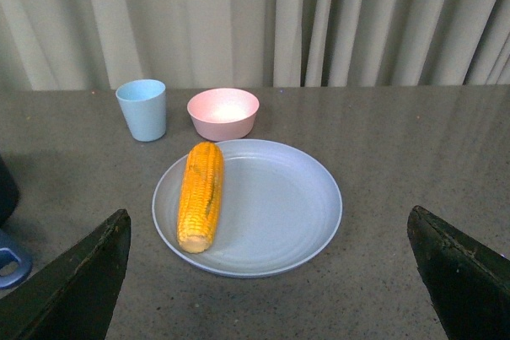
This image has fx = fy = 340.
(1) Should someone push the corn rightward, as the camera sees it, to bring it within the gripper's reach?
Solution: yes
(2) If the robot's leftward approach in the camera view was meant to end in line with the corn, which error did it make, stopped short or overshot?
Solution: stopped short
